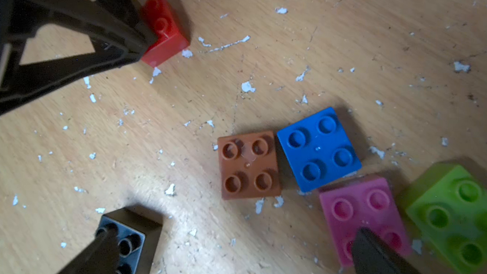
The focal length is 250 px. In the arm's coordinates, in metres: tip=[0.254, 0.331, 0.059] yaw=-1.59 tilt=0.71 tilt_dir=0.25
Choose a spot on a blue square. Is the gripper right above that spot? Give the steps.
Blue square: at (316, 144)
Going straight down, the gripper lands at: (249, 215)
Gap right in the picture ≈ 0.037 m
Gap up in the picture ≈ 0.037 m
Picture right, in the arm's axes = (cos(yaw), sin(yaw)) = (cos(-1.59), sin(-1.59)) = (-0.019, -1.000)
Picture up, in the arm's axes = (-sin(yaw), cos(yaw)) = (1.000, -0.019)
Move = gap right × picture right + gap up × picture up = 0.037 × (-0.019, -1.000) + 0.037 × (1.000, -0.019) = (0.036, -0.038) m
New position = tip + move = (0.254, 0.331) + (0.036, -0.038) = (0.290, 0.293) m
Distance to move = √(0.036² + (-0.038)²) = 0.052 m
Lined up (within 0.02 m)? 0.052 ≥ 0.02, so no
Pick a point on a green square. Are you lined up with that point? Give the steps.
Green square: at (462, 220)
Going straight down, the gripper lands at: (249, 215)
Gap right in the picture ≈ 0.096 m
Gap up in the picture ≈ 0.006 m, after correcting for the viewing angle (in raw pixels, the point is below the landing spot)
Picture right, in the arm's axes = (cos(yaw), sin(yaw)) = (cos(-1.59), sin(-1.59)) = (-0.019, -1.000)
Picture up, in the arm's axes = (-sin(yaw), cos(yaw)) = (1.000, -0.019)
Move = gap right × picture right + gap up × picture up = 0.096 × (-0.019, -1.000) + 0.006 × (1.000, -0.019) = (0.004, -0.096) m
New position = tip + move = (0.254, 0.331) + (0.004, -0.096) = (0.258, 0.235) m
Distance to move = √(0.004² + (-0.096)²) = 0.096 m
Lined up (within 0.02 m)? 0.096 ≥ 0.02, so no
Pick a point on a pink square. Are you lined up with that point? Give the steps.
Pink square: at (360, 205)
Going straight down, the gripper lands at: (249, 215)
Gap right in the picture ≈ 0.055 m
Gap up in the picture ≈ 0.011 m
Picture right, in the arm's axes = (cos(yaw), sin(yaw)) = (cos(-1.59), sin(-1.59)) = (-0.019, -1.000)
Picture up, in the arm's axes = (-sin(yaw), cos(yaw)) = (1.000, -0.019)
Move = gap right × picture right + gap up × picture up = 0.055 × (-0.019, -1.000) + 0.011 × (1.000, -0.019) = (0.010, -0.055) m
New position = tip + move = (0.254, 0.331) + (0.010, -0.055) = (0.264, 0.276) m
Distance to move = √(0.010² + (-0.055)²) = 0.056 m
Lined up (within 0.02 m)? 0.056 ≥ 0.02, so no
